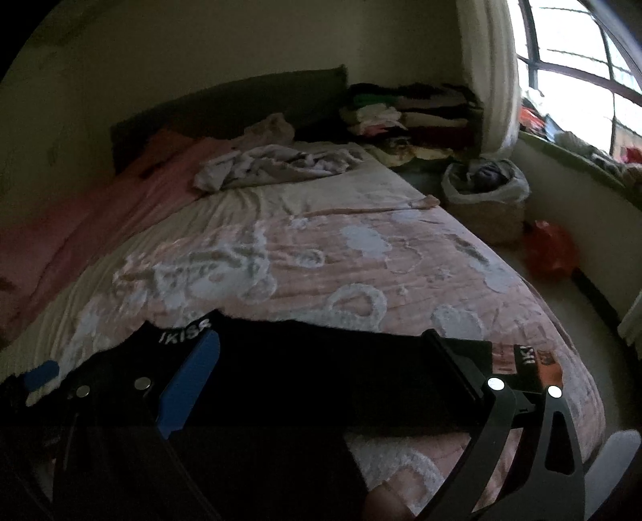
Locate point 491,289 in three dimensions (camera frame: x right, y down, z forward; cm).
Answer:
(30.6, 4.8, 35.9)

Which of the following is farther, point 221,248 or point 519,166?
point 519,166

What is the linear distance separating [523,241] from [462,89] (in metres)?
1.230

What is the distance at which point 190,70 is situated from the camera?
1416 mm

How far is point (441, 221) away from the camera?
57.1cm

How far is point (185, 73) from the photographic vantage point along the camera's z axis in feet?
4.653

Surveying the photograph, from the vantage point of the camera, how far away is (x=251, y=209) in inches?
28.92

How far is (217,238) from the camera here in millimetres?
589

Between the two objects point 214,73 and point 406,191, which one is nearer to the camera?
point 406,191

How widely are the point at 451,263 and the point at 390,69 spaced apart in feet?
7.038

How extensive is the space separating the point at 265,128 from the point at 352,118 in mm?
606

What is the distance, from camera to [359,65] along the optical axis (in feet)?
5.272

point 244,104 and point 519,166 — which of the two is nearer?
point 519,166

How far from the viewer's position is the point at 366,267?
0.450 m

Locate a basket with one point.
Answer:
[486,200]

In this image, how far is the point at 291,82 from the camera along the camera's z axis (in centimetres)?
156.0

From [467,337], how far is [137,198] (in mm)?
1117

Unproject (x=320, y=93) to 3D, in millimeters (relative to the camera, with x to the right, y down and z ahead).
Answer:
(11, -1346, 1623)
